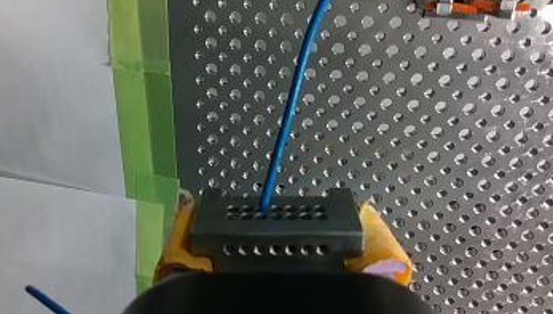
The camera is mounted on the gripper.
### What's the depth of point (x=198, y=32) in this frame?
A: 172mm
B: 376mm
B

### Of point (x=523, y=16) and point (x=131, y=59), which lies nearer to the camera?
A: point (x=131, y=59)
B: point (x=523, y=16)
B

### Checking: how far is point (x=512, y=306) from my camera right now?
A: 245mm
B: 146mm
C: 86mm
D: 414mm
D

